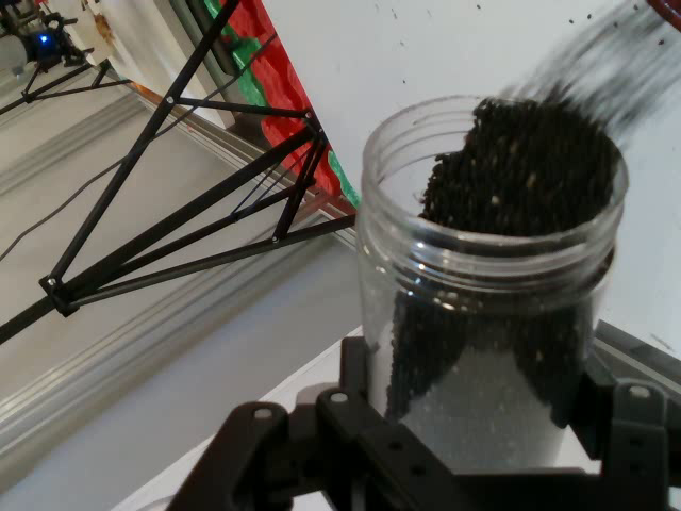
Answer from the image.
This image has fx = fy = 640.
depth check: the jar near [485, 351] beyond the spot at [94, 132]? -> Nope
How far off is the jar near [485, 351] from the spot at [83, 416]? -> Approximately 42.2 in
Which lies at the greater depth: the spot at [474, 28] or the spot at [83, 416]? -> The spot at [83, 416]
